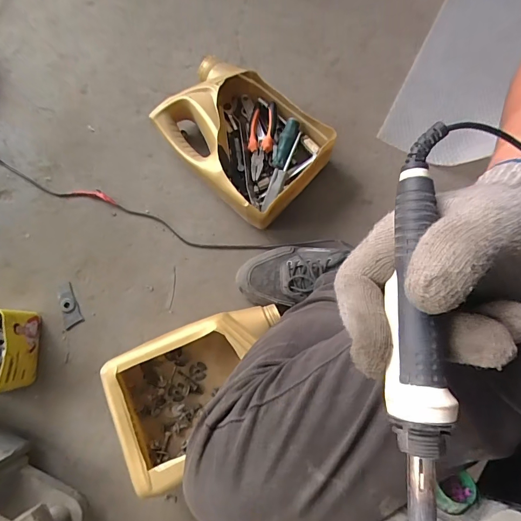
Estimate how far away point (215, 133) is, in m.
0.640
